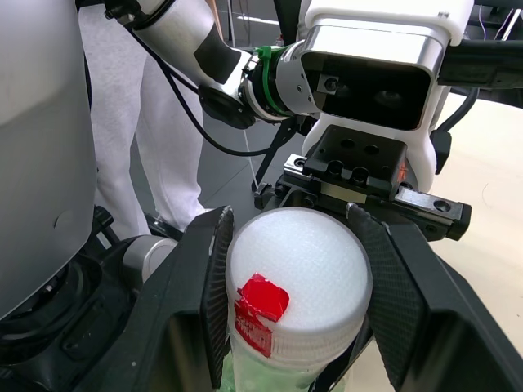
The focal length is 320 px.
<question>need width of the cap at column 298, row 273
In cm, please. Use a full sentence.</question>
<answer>The width across the cap at column 298, row 273 works out to 3.5 cm.</answer>
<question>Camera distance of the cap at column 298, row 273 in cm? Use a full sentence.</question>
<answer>Seen from the camera, the cap at column 298, row 273 lies at a depth of 7.8 cm.</answer>
